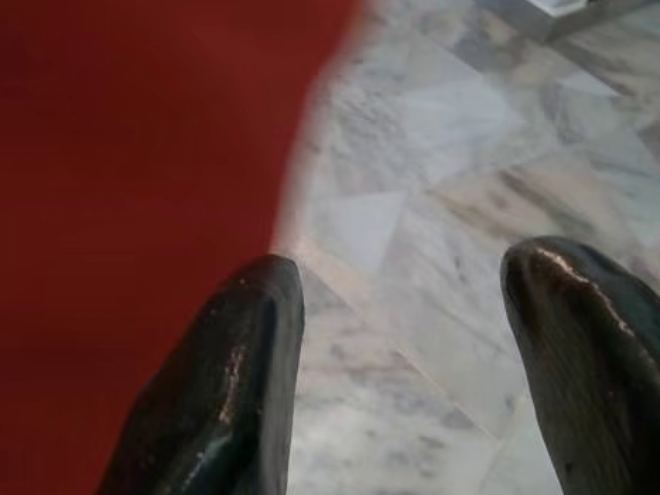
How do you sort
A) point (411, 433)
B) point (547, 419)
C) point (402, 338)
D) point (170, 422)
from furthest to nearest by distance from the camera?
point (402, 338) → point (411, 433) → point (547, 419) → point (170, 422)

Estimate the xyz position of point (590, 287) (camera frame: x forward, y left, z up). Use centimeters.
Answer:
(7.4, -3.4, -0.5)

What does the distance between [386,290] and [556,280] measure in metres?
0.980

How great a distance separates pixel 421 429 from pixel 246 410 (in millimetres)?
892

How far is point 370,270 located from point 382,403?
10.53 inches

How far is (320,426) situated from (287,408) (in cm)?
83.6

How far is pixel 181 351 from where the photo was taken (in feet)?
0.218

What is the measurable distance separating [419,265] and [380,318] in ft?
0.509

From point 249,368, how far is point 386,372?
911mm

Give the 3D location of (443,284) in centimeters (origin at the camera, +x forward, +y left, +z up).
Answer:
(108.7, -21.4, -7.3)

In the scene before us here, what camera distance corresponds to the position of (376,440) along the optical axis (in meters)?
0.871

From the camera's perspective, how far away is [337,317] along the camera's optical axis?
100.1 cm

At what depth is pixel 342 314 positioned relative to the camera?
1005 millimetres

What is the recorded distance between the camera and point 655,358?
6.2cm

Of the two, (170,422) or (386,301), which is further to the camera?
(386,301)

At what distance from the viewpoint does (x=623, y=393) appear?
62mm

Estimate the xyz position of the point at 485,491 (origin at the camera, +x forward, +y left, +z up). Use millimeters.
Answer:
(849, -235, -370)

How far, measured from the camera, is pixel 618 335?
66mm

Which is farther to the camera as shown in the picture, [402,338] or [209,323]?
[402,338]

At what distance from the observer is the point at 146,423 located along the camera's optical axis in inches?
2.31

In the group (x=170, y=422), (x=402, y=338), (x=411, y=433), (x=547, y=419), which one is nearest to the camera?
(x=170, y=422)

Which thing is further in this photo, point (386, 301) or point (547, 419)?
point (386, 301)

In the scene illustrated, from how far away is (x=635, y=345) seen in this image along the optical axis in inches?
2.51
